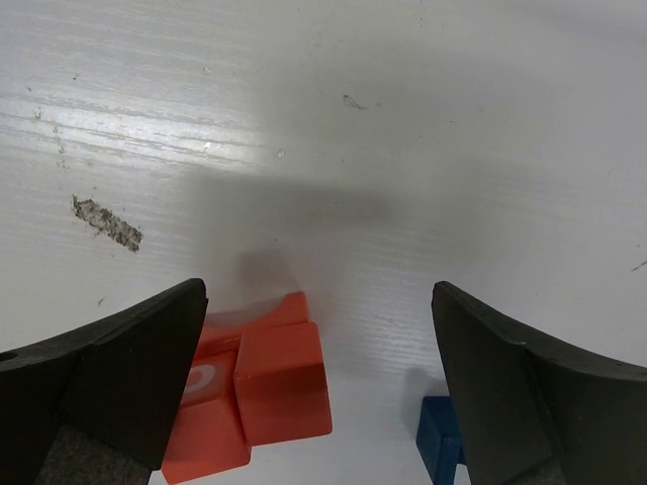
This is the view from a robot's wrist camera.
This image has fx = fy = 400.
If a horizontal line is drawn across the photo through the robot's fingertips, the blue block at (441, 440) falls below it.
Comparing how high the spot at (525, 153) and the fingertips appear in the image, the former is higher.
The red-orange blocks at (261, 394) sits 41 mm from the gripper's fingertips.
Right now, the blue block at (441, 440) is 100 mm from the gripper tips.
